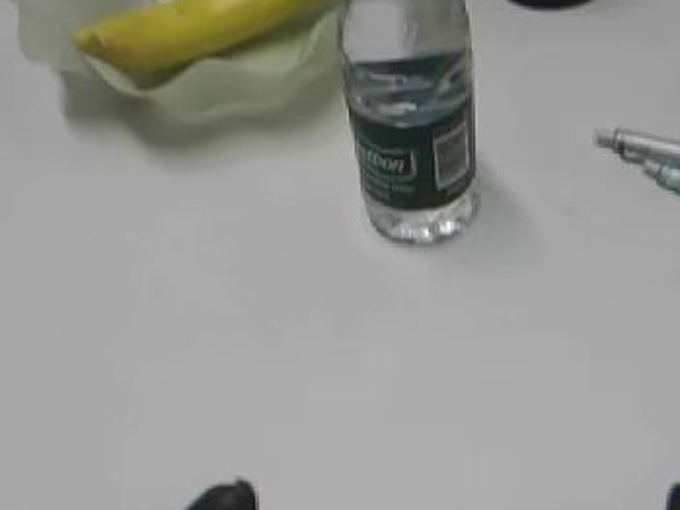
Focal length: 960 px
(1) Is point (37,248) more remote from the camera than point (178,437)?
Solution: yes
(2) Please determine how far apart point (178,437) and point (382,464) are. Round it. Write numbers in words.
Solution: nine centimetres
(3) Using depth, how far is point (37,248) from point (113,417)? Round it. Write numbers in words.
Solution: twelve centimetres
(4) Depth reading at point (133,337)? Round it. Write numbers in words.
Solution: forty-seven centimetres
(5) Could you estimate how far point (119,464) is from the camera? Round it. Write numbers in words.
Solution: forty-two centimetres
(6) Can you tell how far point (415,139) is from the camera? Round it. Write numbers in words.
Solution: forty-three centimetres
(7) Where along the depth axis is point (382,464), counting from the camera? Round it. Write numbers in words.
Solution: forty centimetres
